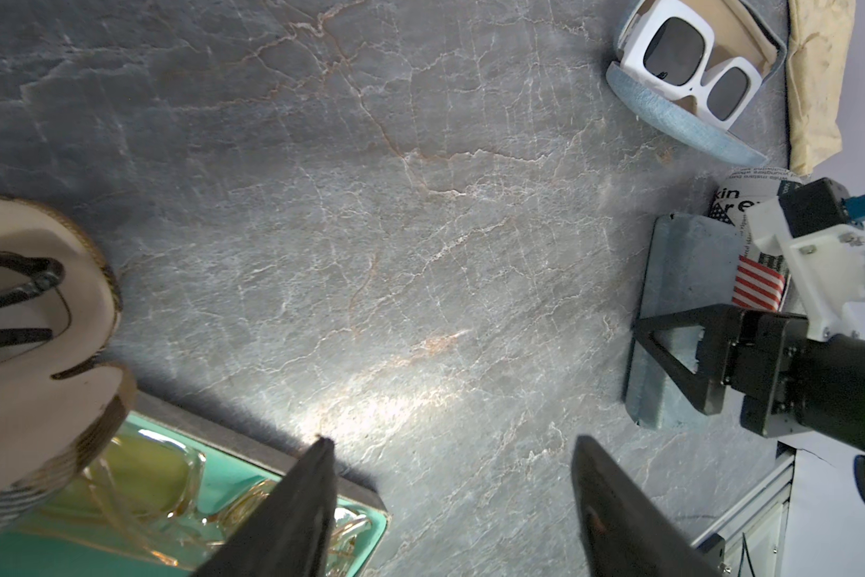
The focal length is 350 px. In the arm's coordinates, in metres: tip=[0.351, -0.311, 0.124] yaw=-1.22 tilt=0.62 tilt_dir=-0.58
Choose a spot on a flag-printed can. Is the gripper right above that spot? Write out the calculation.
Flag-printed can: at (757, 284)
Where the gripper would land: (346, 339)
Offset right in the picture ~ 0.313 m
Offset up in the picture ~ 0.008 m
Picture right, in the arm's axes = (cos(yaw), sin(yaw)) = (cos(-1.22), sin(-1.22)) = (0.344, -0.939)
Picture up, in the arm's axes = (-sin(yaw), cos(yaw)) = (0.939, 0.344)
Move = offset right * picture right + offset up * picture up = 0.313 * (0.344, -0.939) + 0.008 * (0.939, 0.344) = (0.115, -0.291) m
New position = tip + move = (0.351, -0.311) + (0.115, -0.291) = (0.466, -0.602) m
Length of the move = sqrt(0.115**2 + (-0.291)**2) = 0.313 m
Lined up (within 0.02 m)? 0.313 >= 0.02, so no
